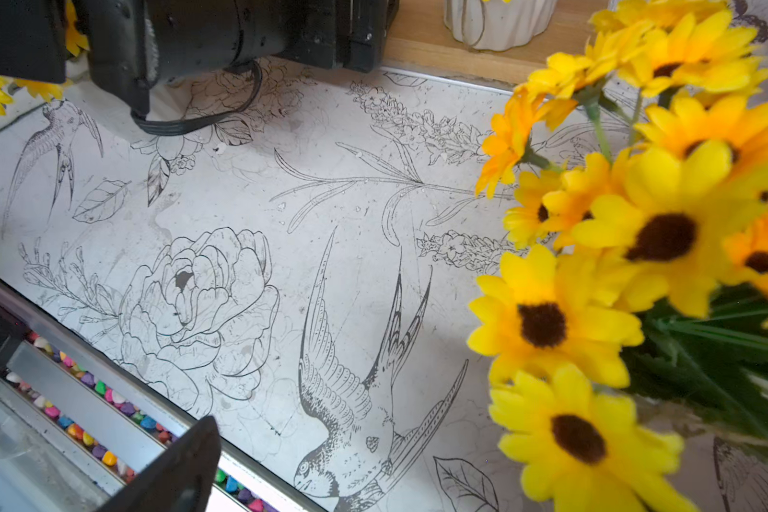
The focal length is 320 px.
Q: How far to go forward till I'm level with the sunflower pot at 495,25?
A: Approx. 0.227 meters.
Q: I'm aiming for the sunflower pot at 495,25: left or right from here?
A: Right.
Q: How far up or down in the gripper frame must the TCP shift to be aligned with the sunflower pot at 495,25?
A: Up: 0.121 meters.
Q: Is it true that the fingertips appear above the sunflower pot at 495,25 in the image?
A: No.
